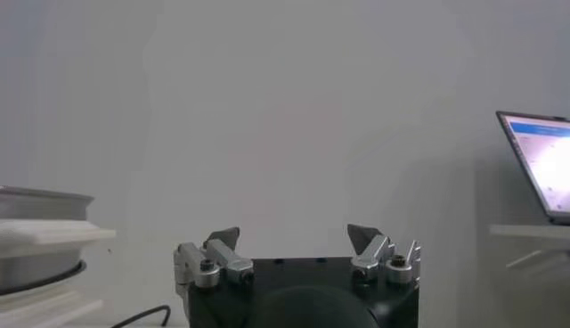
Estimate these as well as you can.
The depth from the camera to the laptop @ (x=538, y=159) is 62.5 cm.
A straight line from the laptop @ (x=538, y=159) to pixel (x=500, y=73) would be 27.6 cm long.
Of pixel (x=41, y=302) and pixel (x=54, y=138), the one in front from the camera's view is pixel (x=41, y=302).
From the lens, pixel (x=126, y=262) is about 54.7 cm away.
